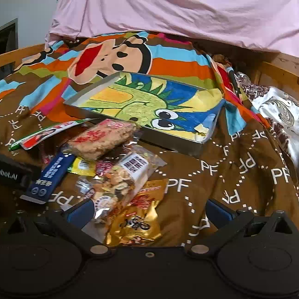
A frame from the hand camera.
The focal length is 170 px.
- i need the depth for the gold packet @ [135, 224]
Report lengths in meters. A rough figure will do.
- ~0.16 m
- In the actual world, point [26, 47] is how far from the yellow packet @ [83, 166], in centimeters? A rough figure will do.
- ~79 cm
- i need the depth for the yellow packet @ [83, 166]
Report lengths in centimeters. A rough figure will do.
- ~24 cm
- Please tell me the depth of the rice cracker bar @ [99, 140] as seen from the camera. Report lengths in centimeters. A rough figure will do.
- ~24 cm
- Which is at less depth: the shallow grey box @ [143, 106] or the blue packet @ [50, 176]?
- the blue packet
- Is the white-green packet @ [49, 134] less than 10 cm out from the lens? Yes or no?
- no
